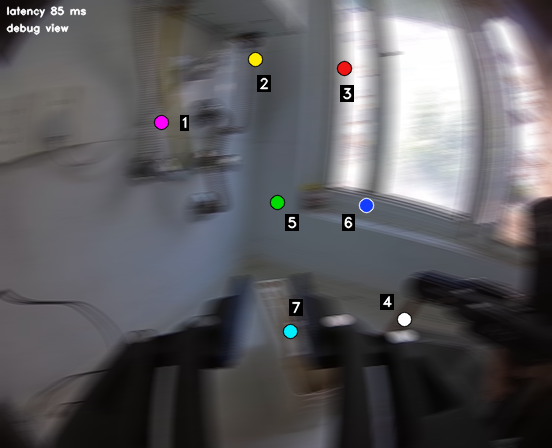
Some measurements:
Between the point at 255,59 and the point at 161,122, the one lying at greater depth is the point at 255,59.
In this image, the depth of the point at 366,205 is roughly 55.9 centimetres.
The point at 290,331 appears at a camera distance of 23.9 centimetres.
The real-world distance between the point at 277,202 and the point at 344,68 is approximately 48.1 centimetres.
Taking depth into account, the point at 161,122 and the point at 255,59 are 35.9 centimetres apart.
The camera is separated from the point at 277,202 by 61.1 centimetres.
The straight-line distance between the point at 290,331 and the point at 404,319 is 13.6 centimetres.
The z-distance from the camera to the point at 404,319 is 16.0 centimetres.
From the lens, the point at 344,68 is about 47.9 centimetres away.
